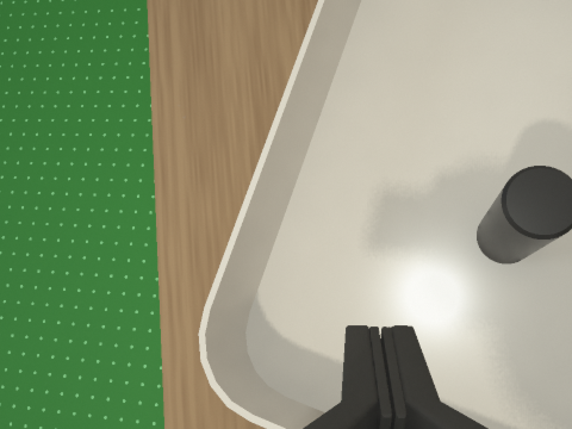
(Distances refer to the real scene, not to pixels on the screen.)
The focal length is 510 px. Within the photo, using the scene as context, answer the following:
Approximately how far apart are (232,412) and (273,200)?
0.103 meters

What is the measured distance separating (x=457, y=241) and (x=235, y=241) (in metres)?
0.103

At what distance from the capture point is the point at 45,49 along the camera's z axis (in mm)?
319

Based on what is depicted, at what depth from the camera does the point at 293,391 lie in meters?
0.237

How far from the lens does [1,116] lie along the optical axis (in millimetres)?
316

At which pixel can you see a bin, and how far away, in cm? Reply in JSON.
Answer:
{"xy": [417, 192], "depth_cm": 24.3}

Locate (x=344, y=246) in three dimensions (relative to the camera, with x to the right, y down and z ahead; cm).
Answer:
(2.8, 1.5, 24.6)

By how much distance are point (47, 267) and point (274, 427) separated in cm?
16.8

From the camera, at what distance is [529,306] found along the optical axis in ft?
0.724

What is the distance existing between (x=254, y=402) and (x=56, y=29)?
10.00 inches

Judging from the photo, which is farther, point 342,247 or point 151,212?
point 151,212

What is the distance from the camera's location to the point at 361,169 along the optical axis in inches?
9.91

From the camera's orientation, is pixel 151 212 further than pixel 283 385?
Yes

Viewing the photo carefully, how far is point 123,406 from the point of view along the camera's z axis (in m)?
0.260

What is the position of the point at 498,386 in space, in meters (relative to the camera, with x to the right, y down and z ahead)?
(0.092, 0.074, 0.217)

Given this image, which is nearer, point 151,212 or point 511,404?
point 511,404

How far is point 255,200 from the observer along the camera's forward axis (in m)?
0.213

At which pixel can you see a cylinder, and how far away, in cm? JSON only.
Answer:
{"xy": [529, 213], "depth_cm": 16.3}

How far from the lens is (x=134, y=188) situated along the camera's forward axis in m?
0.285
